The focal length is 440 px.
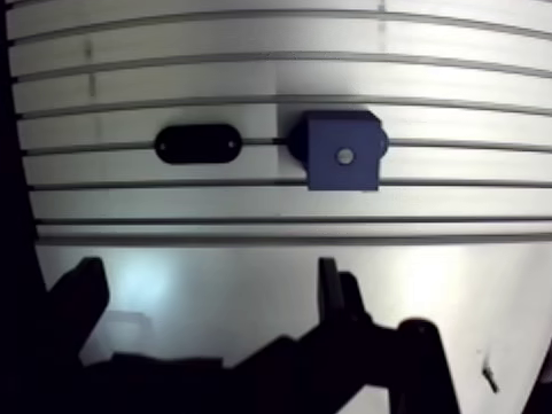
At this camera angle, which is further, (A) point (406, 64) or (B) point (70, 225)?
(B) point (70, 225)

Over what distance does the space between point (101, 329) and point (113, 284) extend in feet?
0.293

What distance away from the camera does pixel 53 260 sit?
56.5 centimetres

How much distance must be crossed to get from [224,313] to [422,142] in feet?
1.126

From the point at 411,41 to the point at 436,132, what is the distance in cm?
11.4

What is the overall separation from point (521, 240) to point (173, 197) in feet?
1.544

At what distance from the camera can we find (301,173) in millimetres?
525

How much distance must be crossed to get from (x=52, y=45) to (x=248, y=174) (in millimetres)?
301

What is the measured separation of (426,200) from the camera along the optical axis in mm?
533

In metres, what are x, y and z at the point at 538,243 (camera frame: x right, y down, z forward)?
(0.368, 0.050, 0.537)

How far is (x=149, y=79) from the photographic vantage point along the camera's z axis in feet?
1.599

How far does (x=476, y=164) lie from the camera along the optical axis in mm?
513

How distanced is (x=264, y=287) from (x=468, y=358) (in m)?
0.344

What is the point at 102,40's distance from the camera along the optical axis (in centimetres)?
46.9

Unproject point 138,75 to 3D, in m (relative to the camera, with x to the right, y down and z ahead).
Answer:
(-0.162, -0.156, 0.485)

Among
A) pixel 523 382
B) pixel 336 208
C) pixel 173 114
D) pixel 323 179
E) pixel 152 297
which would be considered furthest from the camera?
pixel 523 382

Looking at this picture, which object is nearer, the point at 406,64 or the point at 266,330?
the point at 406,64

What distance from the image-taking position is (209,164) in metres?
0.523

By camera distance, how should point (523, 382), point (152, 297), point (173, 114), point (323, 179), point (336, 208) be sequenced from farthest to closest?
point (523, 382)
point (152, 297)
point (336, 208)
point (173, 114)
point (323, 179)

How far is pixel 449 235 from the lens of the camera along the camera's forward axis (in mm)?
550

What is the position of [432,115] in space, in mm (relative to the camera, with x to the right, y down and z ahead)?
(185, -110, 493)

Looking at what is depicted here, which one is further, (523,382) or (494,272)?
(523,382)

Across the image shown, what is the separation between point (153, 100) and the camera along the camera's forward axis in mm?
500
